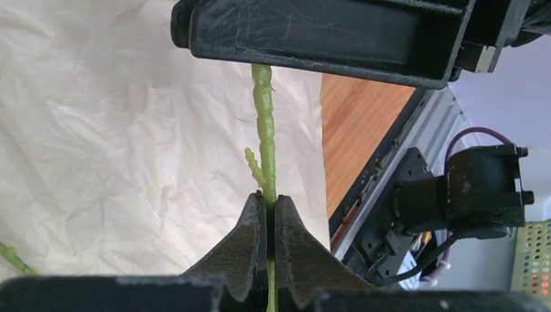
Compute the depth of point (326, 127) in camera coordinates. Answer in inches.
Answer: 17.3
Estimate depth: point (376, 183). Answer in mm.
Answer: 477
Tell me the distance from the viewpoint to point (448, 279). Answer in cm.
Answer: 53.9
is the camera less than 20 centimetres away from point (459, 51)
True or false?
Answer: True.
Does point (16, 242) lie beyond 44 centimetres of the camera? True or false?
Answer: False.
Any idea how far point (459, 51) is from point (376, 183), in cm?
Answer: 35.6
